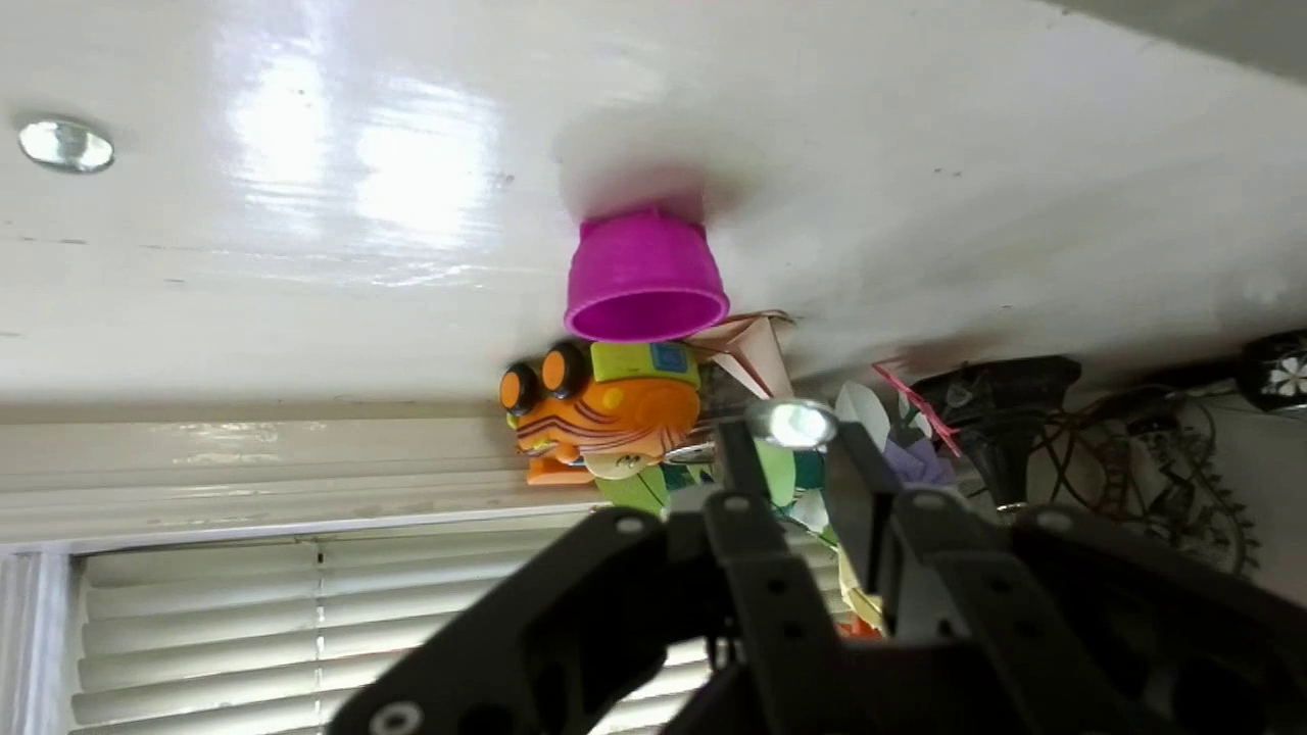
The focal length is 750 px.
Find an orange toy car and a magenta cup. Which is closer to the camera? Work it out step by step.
Orange toy car: pixel (610, 414), depth: about 38.4 cm
Magenta cup: pixel (665, 256), depth: about 24.5 cm
Depths: 24.5 < 38.4
Closer: magenta cup
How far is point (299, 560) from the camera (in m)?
0.495
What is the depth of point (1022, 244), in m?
0.328
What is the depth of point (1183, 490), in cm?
77.5
